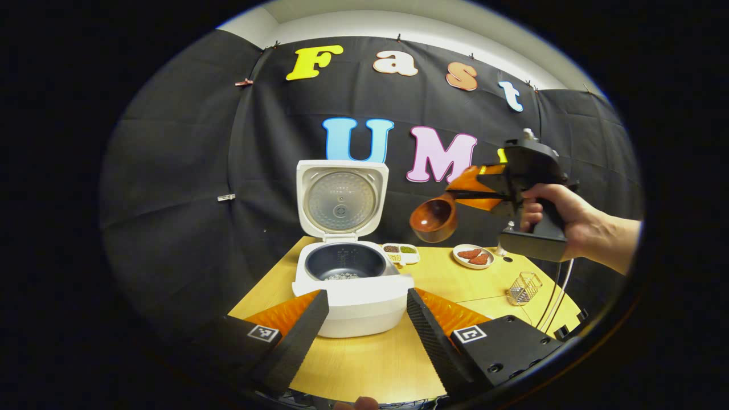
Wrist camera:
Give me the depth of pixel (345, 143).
31.1 inches

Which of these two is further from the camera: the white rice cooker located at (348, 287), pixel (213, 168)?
pixel (213, 168)

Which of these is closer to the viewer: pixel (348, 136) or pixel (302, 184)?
pixel (302, 184)

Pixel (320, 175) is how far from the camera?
17.3 inches

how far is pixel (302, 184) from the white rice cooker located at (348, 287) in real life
11.8 inches

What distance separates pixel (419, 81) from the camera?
26.5 inches

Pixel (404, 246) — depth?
31.6 inches

